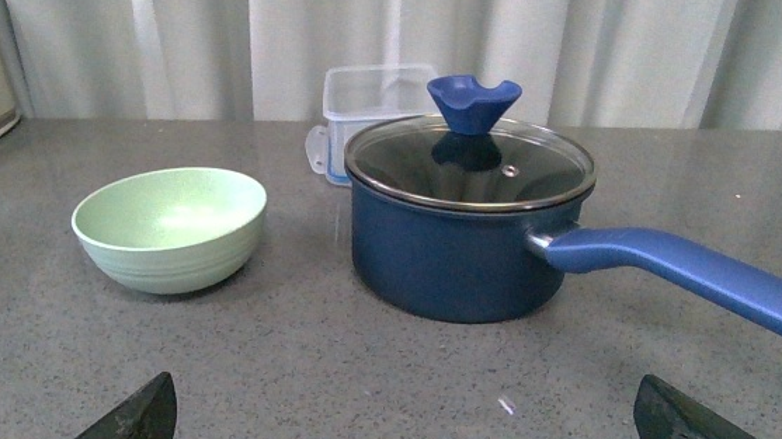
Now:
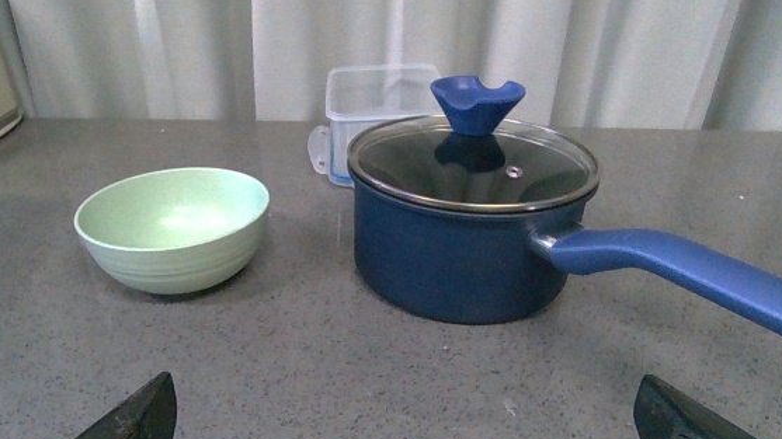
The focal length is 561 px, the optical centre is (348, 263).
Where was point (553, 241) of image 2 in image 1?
[550, 240]
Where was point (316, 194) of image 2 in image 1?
[314, 193]
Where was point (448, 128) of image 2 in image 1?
[445, 127]
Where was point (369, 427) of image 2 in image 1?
[367, 425]
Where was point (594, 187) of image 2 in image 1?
[590, 185]
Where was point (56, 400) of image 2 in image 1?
[54, 400]
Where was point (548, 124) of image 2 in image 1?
[545, 123]
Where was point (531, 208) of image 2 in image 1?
[527, 207]
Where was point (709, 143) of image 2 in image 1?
[706, 142]
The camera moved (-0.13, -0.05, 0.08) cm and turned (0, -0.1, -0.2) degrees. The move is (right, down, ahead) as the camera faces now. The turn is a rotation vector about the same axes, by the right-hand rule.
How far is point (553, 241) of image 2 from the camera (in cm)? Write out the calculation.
Same point in image 1: (550, 240)
Lens distortion: small
With the camera's turn undone = (550, 240) rotated by (0, 0.1, 0.2) degrees = (551, 241)
Shift in x = 551 - 553 = -2 px, too small to triangulate
Estimated depth ≈ 31.9 cm
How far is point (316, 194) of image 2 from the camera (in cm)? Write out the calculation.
Same point in image 1: (314, 193)
Lens distortion: small
With the camera's turn undone = (314, 193) rotated by (0, 0.1, 0.2) degrees = (315, 193)
Shift in x = 315 - 316 = -1 px, too small to triangulate
Estimated depth ≈ 54.9 cm
